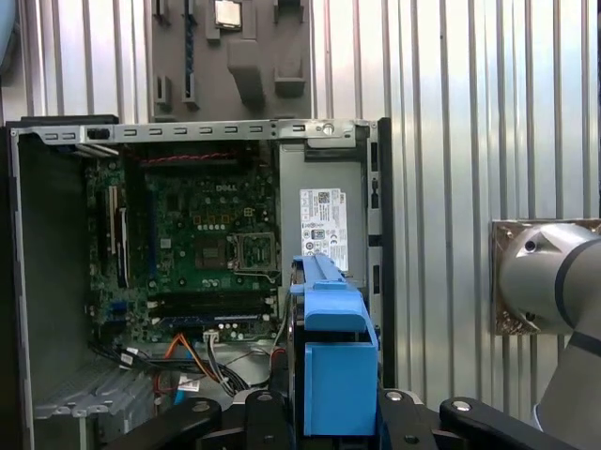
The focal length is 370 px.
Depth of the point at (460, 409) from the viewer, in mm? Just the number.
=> 109
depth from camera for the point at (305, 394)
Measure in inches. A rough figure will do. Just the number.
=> 4
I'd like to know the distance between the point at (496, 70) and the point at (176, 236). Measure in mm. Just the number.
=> 491
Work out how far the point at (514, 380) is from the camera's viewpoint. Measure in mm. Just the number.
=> 526
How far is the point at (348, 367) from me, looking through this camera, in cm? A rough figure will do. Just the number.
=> 11
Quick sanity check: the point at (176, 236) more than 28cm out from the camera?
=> yes
